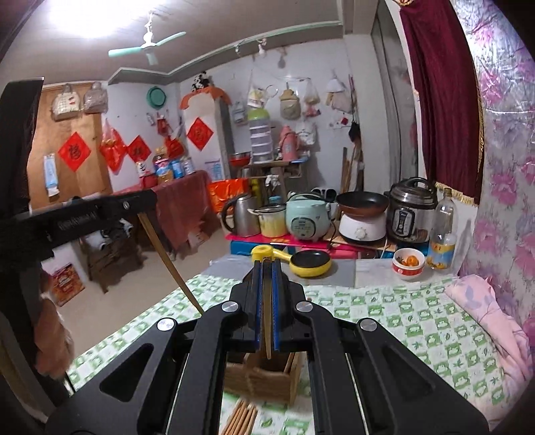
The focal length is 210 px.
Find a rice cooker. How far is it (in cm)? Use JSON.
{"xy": [307, 212], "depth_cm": 90.9}
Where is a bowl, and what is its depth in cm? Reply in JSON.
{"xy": [405, 272], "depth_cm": 52.6}
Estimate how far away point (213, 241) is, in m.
2.21
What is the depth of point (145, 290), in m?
1.43
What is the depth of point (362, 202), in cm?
90.3
